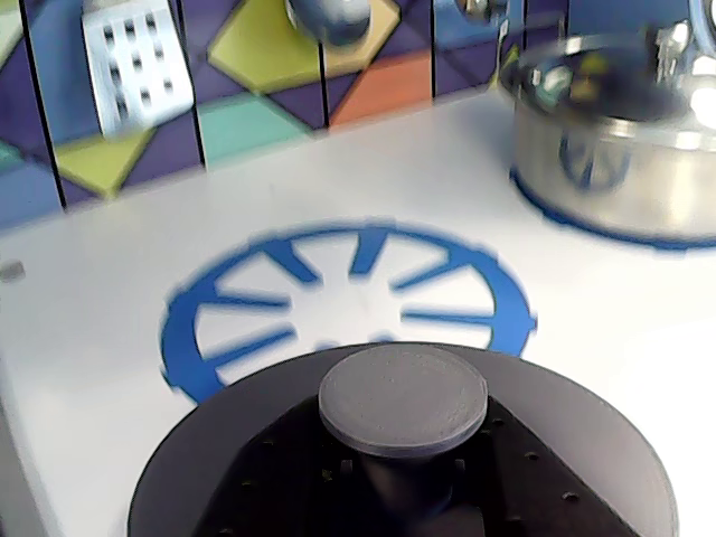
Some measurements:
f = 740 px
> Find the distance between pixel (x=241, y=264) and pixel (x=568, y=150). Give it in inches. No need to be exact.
About 4 inches apart.
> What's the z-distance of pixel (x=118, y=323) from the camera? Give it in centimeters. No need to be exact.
21 centimeters or so.
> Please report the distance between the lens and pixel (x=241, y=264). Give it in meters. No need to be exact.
I'd say 0.24 meters.
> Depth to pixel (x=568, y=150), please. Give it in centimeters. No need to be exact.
Somewhere near 23 centimeters.
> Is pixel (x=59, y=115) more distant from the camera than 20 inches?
no
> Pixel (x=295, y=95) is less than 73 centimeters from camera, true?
yes
